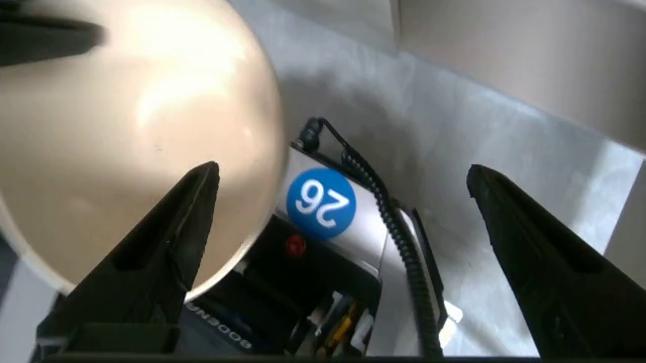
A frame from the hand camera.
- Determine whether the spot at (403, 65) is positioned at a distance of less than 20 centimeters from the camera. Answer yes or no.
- no
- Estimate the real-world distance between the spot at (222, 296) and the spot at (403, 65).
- Close to 49.7 centimeters.
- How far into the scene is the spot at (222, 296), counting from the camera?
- The spot at (222, 296) sits about 46.0 centimeters away.
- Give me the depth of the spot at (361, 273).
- Roughly 43.7 centimeters from the viewpoint.
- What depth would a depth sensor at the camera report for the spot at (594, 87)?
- Depth: 43.8 centimeters.
